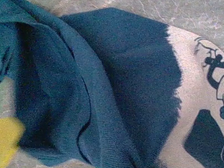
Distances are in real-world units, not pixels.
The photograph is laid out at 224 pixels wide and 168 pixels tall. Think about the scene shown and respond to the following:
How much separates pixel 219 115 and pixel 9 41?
0.26 m

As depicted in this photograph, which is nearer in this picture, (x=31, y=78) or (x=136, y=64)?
(x=136, y=64)

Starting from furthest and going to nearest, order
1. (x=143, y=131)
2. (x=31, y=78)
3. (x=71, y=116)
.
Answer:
(x=31, y=78) → (x=71, y=116) → (x=143, y=131)

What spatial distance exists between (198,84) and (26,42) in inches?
8.10

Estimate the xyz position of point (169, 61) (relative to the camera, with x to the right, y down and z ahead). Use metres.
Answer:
(0.051, -0.020, 0.191)

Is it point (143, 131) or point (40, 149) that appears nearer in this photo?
point (143, 131)

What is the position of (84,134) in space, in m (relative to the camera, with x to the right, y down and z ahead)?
(-0.028, 0.051, 0.223)

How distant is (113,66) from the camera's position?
0.22 meters

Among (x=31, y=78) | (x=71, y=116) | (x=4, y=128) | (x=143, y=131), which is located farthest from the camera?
(x=31, y=78)

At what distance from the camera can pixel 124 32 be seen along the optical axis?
8.51 inches

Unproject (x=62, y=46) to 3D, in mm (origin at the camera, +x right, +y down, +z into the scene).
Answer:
(-51, -39, 242)

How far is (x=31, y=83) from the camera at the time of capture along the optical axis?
0.27m

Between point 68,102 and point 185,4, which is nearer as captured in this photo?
point 185,4

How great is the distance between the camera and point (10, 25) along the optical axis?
0.28 m

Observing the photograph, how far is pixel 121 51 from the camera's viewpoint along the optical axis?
0.22m

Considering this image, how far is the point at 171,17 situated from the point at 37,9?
15.5 centimetres

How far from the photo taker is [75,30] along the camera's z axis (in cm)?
23.7

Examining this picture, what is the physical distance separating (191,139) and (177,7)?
11.6 centimetres

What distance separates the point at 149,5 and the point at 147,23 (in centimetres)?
1.6

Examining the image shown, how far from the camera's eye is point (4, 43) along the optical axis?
0.30m

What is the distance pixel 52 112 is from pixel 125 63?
0.342 ft

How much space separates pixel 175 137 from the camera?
190 millimetres

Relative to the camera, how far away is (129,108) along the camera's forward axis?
209 mm
